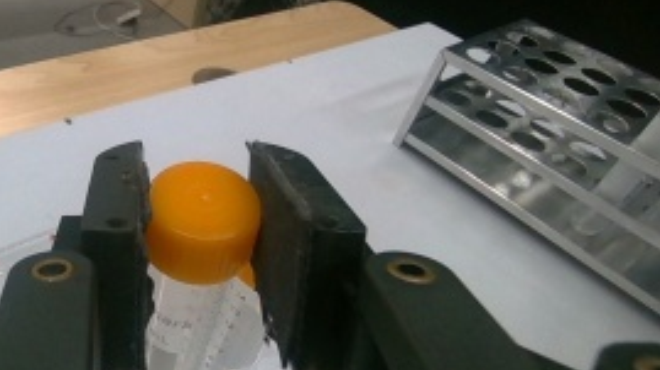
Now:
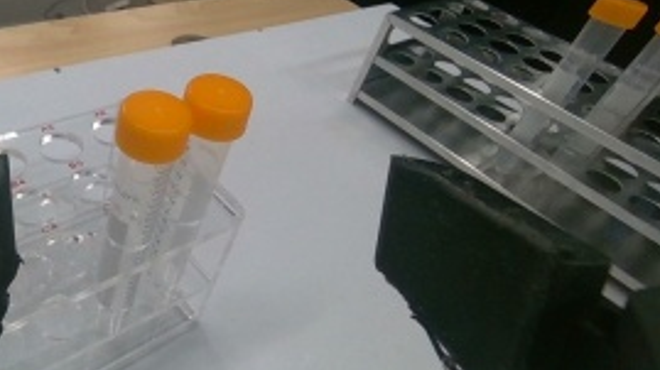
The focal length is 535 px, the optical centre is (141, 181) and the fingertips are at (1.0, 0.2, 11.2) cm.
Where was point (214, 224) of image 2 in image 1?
[267, 369]
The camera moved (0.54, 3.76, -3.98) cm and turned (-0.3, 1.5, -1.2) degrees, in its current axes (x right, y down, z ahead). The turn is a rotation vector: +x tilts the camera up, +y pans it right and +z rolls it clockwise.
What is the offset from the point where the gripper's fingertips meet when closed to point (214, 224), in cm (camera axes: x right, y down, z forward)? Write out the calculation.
Same point in image 1: (267, 369)
Lens distortion: small
Without the rotation = (267, 369) rotated by (0.3, -1.5, 1.2) degrees = (248, 367)
Disparity in y = 367 - 224 = 143 px
Pixels from centre = 367 - 181 = 186 px
Depth = (focal length * move down - pixels from centre * move ahead) / disparity = (535 * 3.76 - 186 * (-3.98)) / 143 = (2011.6 - (-740.28)) / 143 = 2751.88 / 143 = 19.2 cm
Right of the camera = (x - centre x) * depth / focal length = (214 - 141) * 19.2 / 535 = 2.6 cm
Down from the camera = (y - centre y) * depth / focal length = (224 - 181) * 19.2 / 535 = 1.5 cm
Offset = (right, down, depth) - fingertips = (2.6, 1.5, 19.2) - (1.0, 0.2, 11.2) = (1.6, 1.3, 8.0) cm
Would the fingertips close on that exact spot? no
